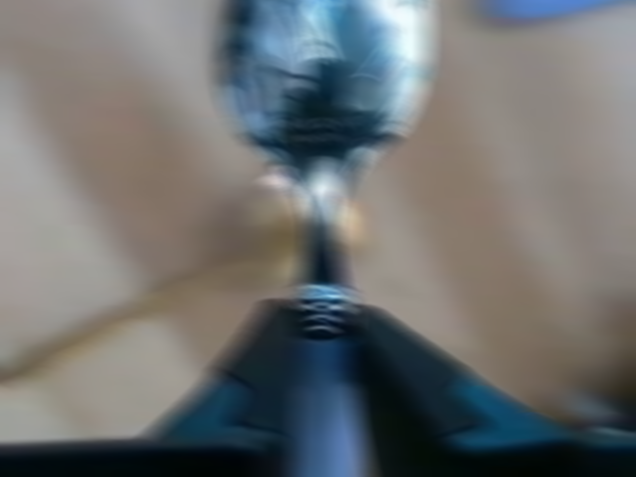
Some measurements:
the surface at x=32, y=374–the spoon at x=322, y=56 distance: 6.6 inches
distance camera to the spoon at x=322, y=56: 3.3 inches
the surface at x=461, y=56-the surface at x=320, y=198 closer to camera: the surface at x=320, y=198
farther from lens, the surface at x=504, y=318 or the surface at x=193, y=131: the surface at x=504, y=318
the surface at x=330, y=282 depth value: 3.8 inches
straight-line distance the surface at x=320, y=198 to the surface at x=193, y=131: 4.0 inches
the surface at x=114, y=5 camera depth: 6.6 inches
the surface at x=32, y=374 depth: 7.5 inches
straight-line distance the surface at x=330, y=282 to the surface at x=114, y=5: 5.0 inches
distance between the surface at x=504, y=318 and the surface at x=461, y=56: 3.9 inches
